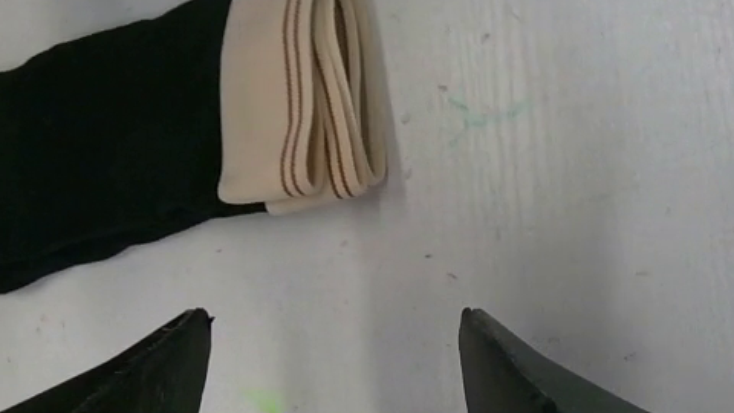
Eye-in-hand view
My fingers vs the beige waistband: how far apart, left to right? 0.012 meters to the left
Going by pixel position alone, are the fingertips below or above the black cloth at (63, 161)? below
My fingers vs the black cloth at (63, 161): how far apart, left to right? 0.115 meters to the left
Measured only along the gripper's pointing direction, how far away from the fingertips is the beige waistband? 0.064 meters
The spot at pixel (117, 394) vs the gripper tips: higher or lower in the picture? lower
